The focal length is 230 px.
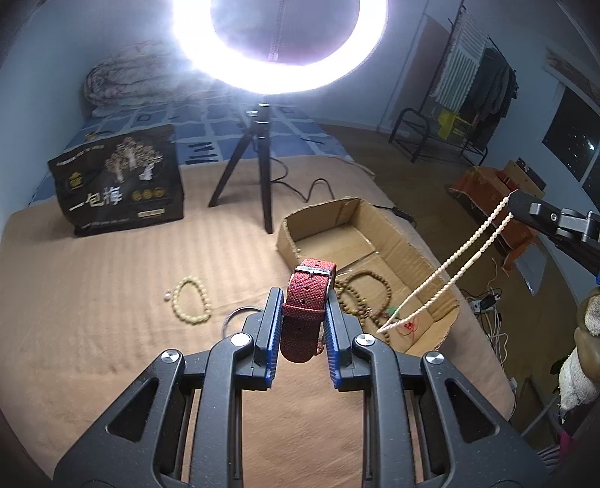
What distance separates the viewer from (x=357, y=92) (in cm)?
158.7

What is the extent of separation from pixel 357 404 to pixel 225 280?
9.37 inches

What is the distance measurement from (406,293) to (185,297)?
0.332 m

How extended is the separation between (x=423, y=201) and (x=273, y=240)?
3.933 feet

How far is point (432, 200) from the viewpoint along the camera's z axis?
1291mm

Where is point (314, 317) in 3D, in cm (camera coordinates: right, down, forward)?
(0.6, 3.7, 10.1)

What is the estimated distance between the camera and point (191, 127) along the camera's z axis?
0.618 m

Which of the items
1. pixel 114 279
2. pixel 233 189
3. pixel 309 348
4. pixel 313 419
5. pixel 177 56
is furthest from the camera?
pixel 177 56

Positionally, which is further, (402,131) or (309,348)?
(402,131)

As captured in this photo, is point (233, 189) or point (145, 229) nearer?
point (145, 229)

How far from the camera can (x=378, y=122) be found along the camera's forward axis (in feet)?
6.188

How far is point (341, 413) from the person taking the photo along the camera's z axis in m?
0.210

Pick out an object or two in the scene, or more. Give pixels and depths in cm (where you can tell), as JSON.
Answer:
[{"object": "red woven watch strap", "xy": [305, 308], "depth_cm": 10.3}, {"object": "pale bead bracelet", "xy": [190, 302]}, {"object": "tan blanket", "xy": [113, 300], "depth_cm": 23.1}, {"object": "glaring ring light", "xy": [281, 56]}, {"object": "open cardboard box", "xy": [375, 240], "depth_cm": 39.2}, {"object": "long cream bead necklace", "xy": [450, 270]}]

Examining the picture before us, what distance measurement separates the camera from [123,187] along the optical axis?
27.7 centimetres

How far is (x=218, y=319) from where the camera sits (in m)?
0.263

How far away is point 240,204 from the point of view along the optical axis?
0.409 meters

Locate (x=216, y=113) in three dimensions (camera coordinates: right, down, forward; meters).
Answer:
(-0.309, -0.449, 0.722)

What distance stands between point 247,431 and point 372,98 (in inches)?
84.69
